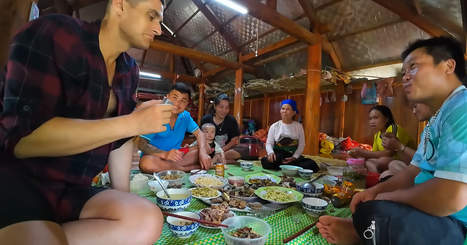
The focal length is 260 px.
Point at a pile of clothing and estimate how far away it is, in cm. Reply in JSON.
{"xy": [338, 144], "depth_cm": 349.0}
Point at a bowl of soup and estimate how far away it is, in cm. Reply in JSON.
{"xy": [174, 200], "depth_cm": 101.2}
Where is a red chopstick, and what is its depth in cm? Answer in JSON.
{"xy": [195, 220], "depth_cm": 91.3}
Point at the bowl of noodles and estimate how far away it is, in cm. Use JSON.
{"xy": [278, 195], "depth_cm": 124.0}
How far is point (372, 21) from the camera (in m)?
2.953
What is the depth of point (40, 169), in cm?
72.8
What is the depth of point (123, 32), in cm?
83.4
